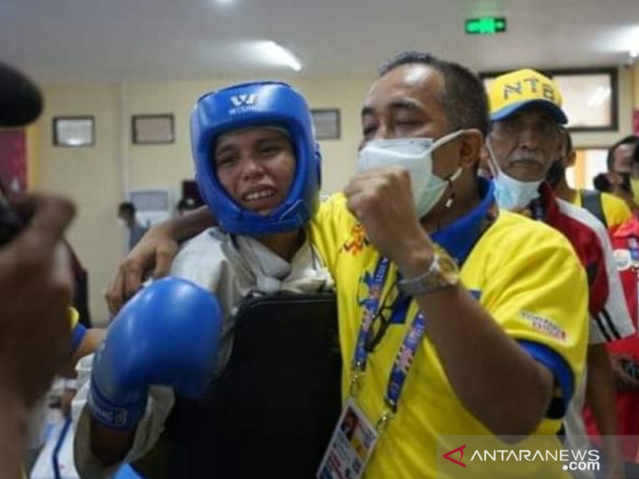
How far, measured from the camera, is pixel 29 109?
592 millimetres

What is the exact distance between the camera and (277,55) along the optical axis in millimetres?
8349

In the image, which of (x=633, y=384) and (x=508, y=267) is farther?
(x=633, y=384)

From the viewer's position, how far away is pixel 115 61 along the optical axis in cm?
852

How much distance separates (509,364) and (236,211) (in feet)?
1.78

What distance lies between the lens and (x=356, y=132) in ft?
31.3

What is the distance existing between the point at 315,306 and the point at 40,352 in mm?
759

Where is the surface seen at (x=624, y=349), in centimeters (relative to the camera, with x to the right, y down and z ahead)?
(98, 35, 255)

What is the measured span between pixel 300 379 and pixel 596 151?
848 centimetres

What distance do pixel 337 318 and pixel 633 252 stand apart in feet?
5.40

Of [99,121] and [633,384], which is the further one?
[99,121]

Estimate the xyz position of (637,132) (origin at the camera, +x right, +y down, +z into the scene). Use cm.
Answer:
(358, -121, 896)

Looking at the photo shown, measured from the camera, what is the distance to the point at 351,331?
133cm

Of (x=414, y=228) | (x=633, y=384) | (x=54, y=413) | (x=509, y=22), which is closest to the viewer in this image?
(x=414, y=228)

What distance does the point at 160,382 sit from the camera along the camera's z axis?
109 centimetres

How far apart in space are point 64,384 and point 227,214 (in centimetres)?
213

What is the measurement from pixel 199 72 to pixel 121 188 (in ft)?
5.82

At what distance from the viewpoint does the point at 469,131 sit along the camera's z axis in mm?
1400

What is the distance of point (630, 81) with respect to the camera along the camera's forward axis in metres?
9.07

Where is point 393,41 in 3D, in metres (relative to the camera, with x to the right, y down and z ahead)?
(0.71, -1.91, 7.71)

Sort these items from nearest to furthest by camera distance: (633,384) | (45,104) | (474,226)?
1. (45,104)
2. (474,226)
3. (633,384)

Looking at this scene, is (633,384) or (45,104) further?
(633,384)

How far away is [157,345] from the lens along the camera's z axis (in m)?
1.06
